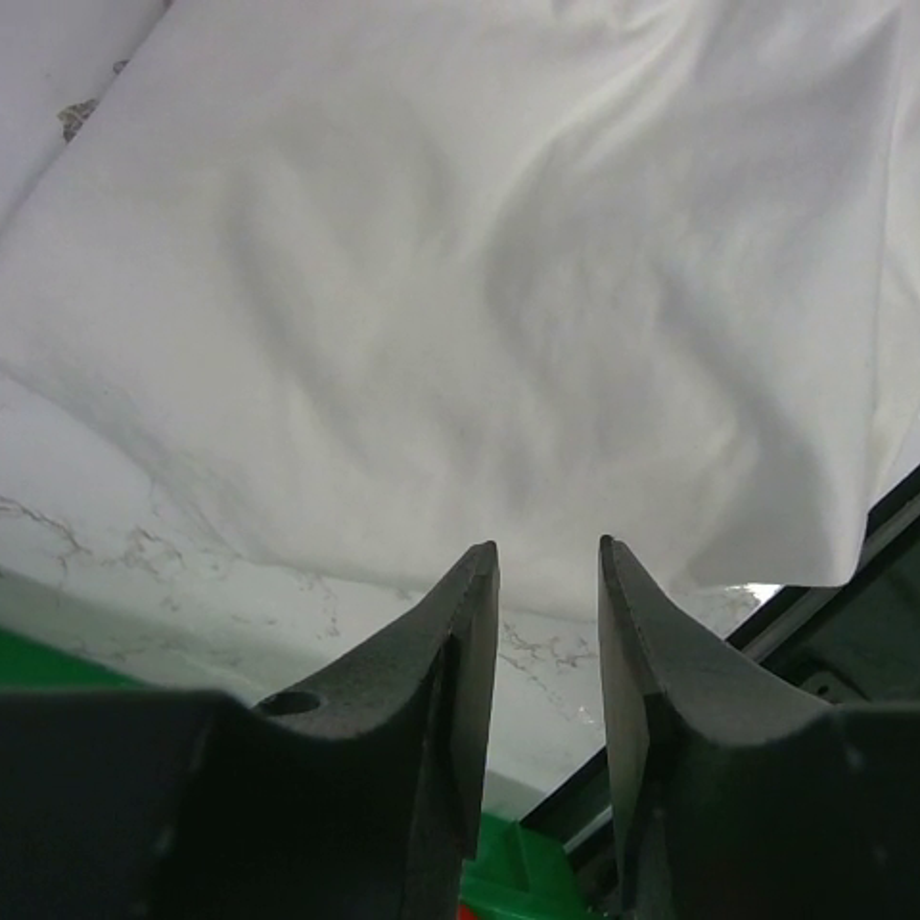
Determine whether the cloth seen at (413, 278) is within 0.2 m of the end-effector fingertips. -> Yes
